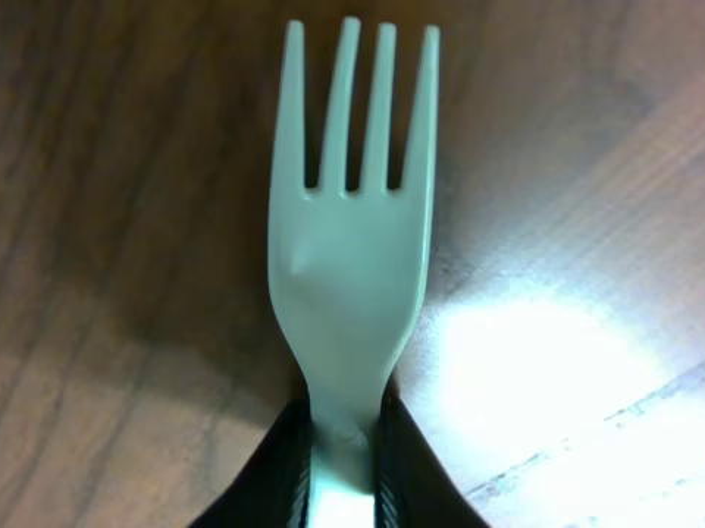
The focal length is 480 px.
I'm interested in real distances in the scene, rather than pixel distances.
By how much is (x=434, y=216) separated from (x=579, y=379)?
0.140ft

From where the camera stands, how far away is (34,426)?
98mm

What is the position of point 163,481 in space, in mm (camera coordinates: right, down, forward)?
(-41, 48, 103)

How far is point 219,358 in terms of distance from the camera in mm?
89

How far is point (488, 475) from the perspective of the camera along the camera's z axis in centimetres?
10.0

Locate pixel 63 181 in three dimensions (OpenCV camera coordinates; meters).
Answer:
(-0.047, -0.013, 0.075)

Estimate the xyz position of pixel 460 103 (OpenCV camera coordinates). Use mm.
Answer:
(16, -23, 69)

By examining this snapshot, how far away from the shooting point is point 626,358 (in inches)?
3.41

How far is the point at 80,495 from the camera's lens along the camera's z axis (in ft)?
0.348

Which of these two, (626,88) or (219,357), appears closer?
(626,88)

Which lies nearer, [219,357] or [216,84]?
[216,84]

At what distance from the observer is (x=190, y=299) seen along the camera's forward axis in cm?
8.4

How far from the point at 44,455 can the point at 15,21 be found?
0.086 metres

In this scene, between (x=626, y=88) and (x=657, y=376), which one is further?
(x=657, y=376)

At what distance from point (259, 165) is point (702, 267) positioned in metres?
0.074

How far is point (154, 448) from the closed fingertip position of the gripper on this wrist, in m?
0.040

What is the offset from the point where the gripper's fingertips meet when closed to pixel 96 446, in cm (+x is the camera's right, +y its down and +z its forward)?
(-5.2, 0.4, 0.5)

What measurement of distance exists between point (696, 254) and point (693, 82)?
0.027m

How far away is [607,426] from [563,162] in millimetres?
54

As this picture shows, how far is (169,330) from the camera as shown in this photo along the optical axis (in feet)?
0.284

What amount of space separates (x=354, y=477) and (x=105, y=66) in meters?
0.082

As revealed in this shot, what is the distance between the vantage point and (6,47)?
6.7 cm

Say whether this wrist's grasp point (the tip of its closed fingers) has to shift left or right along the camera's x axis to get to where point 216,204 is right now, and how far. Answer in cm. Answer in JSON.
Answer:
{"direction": "left", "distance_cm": 1.9}

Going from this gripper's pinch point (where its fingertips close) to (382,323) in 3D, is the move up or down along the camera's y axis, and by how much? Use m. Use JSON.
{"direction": "up", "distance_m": 0.024}

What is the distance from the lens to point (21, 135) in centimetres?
7.2
